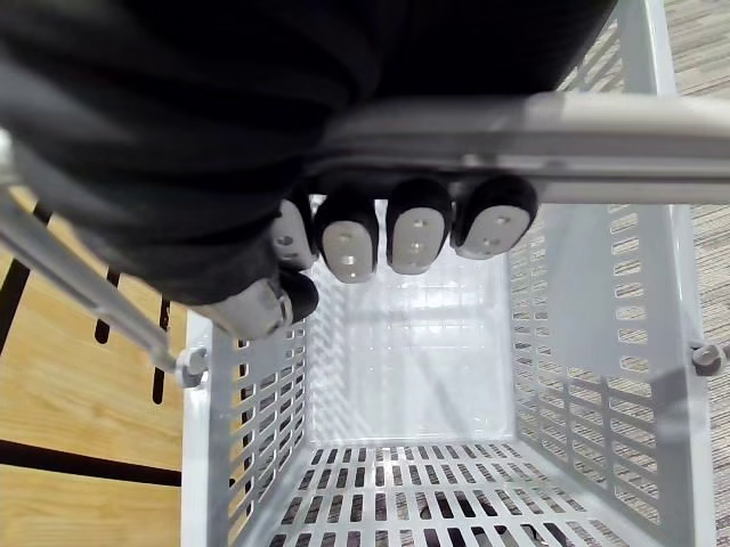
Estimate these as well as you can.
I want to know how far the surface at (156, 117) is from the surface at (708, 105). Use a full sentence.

The actual distance between the surface at (156, 117) and the surface at (708, 105) is close to 9.6 centimetres.

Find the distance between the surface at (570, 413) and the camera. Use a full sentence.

The distance from the camera to the surface at (570, 413) is 25.5 centimetres.

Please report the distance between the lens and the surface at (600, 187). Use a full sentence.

The camera's distance to the surface at (600, 187) comes out to 8.1 centimetres.

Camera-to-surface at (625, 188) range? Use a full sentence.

Measured from the camera, the surface at (625, 188) is 8.1 centimetres away.

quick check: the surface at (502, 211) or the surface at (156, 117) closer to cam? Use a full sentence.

The nearer to the camera, of the surface at (502, 211) and the surface at (156, 117), is the surface at (156, 117).

